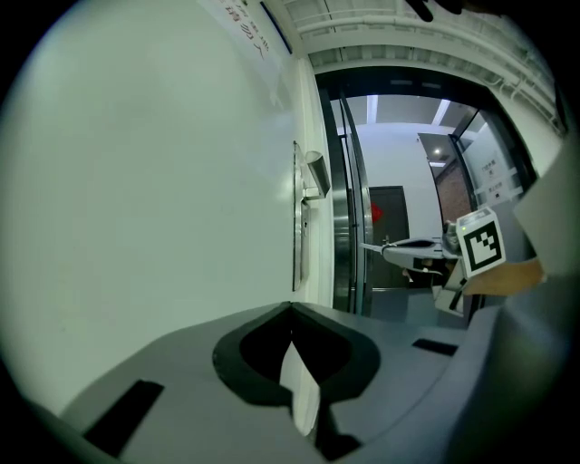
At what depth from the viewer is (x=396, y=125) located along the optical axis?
2.78 m

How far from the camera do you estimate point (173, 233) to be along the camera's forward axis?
75 millimetres

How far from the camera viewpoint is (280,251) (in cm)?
21.4

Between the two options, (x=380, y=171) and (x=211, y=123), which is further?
(x=380, y=171)

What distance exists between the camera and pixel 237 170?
0.13 meters

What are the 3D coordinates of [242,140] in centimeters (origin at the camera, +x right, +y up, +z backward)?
(-5.4, 10.6, -13.7)

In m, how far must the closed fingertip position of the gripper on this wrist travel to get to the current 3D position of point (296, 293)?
0.17

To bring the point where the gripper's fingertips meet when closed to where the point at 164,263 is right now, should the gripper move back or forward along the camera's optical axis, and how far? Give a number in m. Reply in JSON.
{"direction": "back", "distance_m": 0.042}

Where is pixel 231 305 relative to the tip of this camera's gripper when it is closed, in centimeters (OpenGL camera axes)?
(-6.3, -1.8, -0.7)

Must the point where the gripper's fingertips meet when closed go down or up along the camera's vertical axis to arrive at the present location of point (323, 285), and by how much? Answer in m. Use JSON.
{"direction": "down", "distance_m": 0.085}

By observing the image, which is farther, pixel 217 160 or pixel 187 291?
pixel 217 160

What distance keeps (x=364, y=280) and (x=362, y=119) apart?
4768mm

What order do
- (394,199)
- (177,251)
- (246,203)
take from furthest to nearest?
(394,199), (246,203), (177,251)

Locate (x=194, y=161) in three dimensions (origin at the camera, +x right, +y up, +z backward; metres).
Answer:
(-0.073, 0.055, -0.087)

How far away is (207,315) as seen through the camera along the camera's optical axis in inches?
3.62

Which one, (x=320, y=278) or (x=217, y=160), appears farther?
(x=320, y=278)

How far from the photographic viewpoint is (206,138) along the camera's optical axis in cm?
9.4

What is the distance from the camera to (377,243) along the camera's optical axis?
2.79 m

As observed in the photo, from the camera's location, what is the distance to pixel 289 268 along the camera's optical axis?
24.1 centimetres

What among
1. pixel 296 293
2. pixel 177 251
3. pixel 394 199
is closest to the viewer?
pixel 177 251

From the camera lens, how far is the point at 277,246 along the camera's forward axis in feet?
0.68

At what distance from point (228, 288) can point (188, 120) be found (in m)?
0.15

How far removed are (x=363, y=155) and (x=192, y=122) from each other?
4.12m

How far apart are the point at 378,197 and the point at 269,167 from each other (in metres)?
3.53

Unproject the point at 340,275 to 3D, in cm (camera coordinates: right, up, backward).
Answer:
(22.8, -19.3, -56.9)

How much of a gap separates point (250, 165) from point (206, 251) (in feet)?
0.37

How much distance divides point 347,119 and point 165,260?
1.13m
